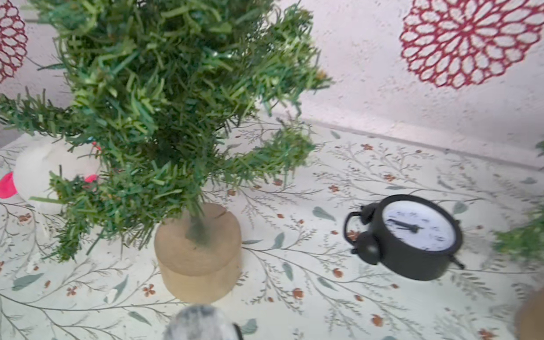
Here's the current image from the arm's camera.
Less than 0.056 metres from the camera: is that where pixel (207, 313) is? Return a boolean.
False

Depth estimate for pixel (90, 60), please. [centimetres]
Approximately 12.1 centimetres

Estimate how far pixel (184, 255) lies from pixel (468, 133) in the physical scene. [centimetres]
Approximately 52.7 centimetres

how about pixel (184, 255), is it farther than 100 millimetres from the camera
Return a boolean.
True

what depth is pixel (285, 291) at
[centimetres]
Approximately 32.6 centimetres

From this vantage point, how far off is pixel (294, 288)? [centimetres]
Approximately 33.0 centimetres

